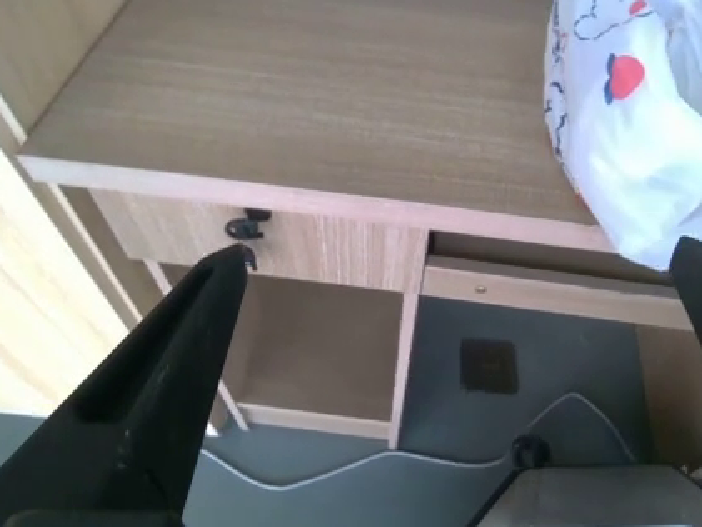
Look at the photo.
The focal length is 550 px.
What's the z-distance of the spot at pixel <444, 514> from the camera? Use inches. 36.8 in
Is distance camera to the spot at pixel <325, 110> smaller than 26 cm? no
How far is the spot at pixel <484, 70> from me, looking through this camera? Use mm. 511 mm
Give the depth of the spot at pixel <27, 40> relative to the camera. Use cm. 45.0 cm
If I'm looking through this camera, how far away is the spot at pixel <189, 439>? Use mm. 102 mm
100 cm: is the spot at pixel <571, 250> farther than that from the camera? no
